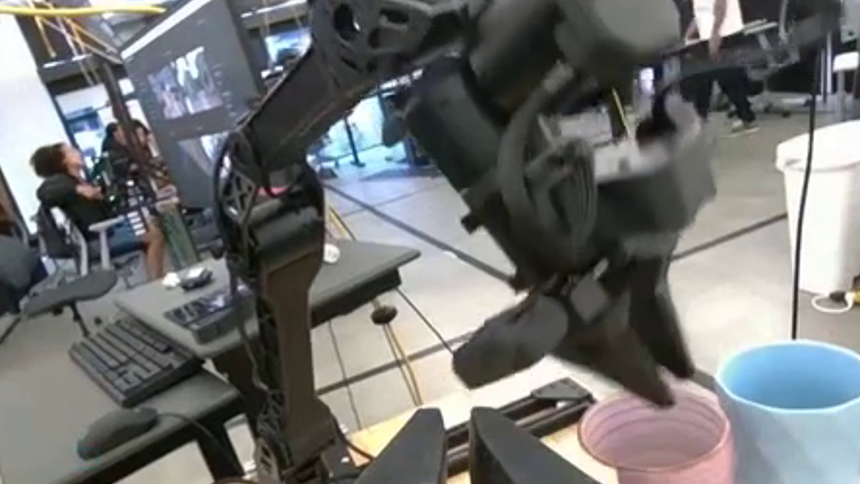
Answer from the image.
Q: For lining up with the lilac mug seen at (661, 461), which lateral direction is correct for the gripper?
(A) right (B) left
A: A
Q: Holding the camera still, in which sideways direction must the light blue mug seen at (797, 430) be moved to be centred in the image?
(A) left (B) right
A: A
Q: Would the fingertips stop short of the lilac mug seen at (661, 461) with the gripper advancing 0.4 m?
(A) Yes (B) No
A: B
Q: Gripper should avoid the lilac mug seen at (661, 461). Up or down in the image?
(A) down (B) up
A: B
